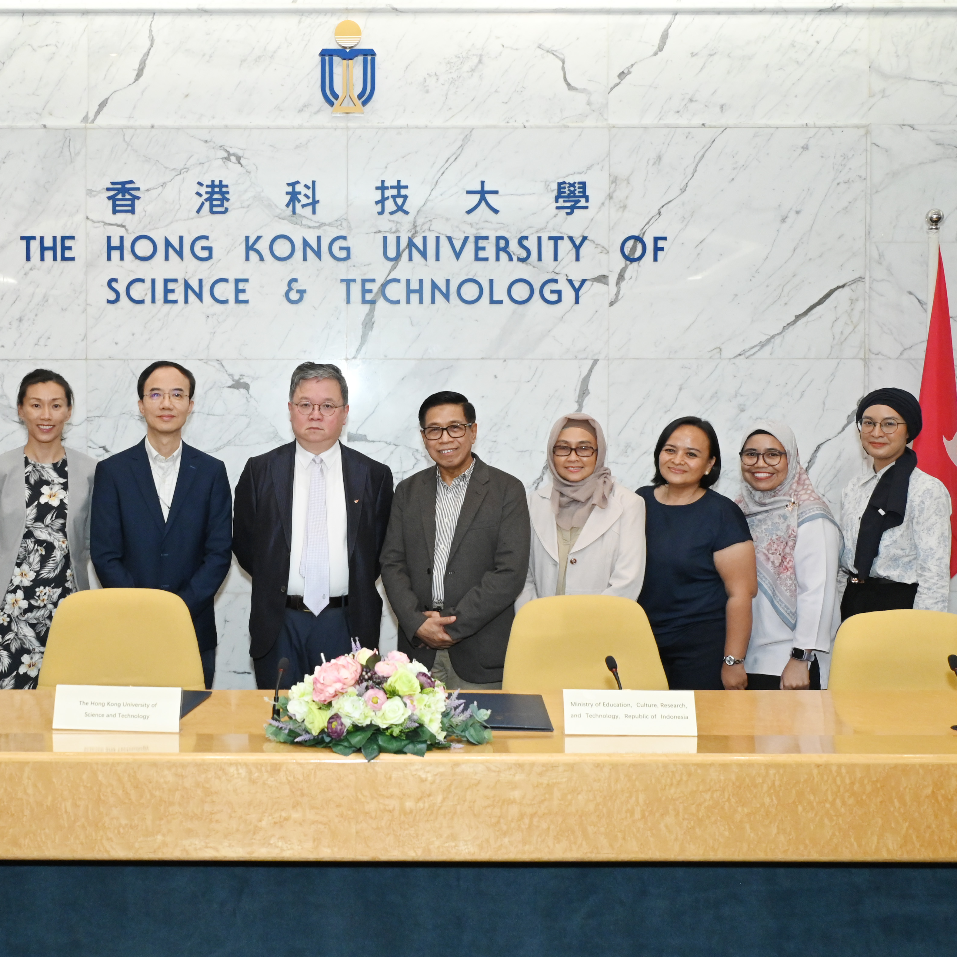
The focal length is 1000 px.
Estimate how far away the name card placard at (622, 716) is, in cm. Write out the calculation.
Edges: (563, 710), (696, 712)
Physical size: about 28.6 cm
Size in pixels = sqrt((696 - 563)^2 + (712 - 710)^2) = 133 px
Depth = focal length * physical size / size in pixels = 1000 * 28.6 / 133 = 215.0 cm
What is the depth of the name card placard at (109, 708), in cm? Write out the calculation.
Edges: (54, 706), (180, 710)
Physical size: about 28.2 cm
Size in pixels = sqrt((180 - 54)^2 + (710 - 706)^2) = 126 px
Depth = focal length * physical size / size in pixels = 1000 * 28.2 / 126 = 223.8 cm
